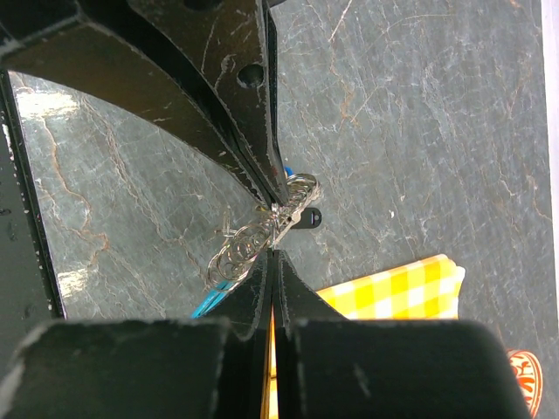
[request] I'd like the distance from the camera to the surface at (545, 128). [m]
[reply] 0.544 m
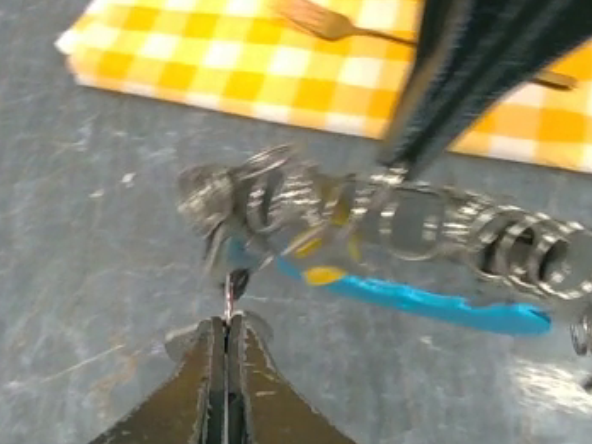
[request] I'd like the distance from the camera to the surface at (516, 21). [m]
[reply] 0.151 m
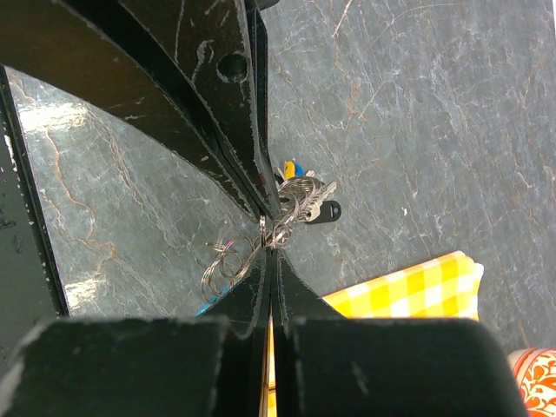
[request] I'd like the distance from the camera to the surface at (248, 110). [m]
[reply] 0.097 m
